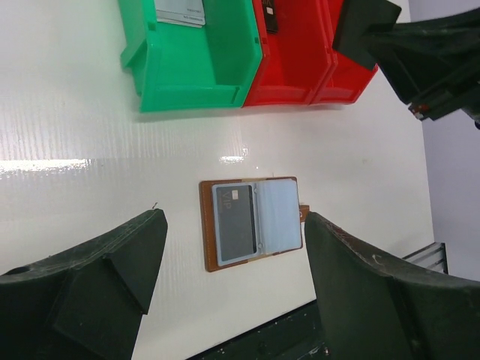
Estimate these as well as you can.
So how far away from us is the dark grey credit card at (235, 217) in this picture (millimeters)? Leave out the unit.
354
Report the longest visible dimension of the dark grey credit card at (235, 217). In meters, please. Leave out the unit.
0.086
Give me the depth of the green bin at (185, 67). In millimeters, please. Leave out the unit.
333
